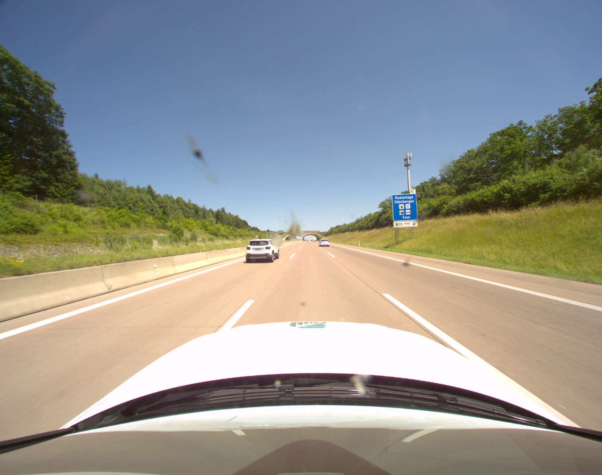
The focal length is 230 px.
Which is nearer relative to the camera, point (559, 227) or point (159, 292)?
point (159, 292)

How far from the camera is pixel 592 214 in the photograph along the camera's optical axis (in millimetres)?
12956

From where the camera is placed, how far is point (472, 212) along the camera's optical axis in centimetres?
2892

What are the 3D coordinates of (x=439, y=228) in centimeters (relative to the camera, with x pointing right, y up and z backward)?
(1602, 88, -2684)

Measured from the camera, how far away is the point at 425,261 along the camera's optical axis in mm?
13898

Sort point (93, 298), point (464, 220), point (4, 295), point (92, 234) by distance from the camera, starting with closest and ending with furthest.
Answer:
point (4, 295), point (93, 298), point (464, 220), point (92, 234)

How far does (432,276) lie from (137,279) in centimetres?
1085

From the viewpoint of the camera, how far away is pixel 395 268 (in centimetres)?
1099

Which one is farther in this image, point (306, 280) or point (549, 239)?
point (549, 239)

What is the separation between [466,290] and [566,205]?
1603 cm

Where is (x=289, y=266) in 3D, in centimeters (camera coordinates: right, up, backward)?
(-87, -164, -1224)

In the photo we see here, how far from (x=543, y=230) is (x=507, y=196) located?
10.6 meters

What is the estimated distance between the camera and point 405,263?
12.8 meters

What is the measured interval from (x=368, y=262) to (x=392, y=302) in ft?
28.4

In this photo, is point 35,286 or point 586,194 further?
point 586,194

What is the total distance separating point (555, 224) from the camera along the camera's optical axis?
13.9 m

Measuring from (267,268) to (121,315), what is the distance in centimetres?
726

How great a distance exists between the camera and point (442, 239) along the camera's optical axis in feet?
76.8

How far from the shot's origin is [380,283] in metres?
7.36

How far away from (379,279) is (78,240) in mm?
43109

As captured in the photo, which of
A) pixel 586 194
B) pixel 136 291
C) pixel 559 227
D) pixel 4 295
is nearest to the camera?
pixel 4 295

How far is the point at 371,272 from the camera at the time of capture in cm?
967

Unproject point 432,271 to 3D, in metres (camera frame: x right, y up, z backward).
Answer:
(5.47, -1.52, -9.70)
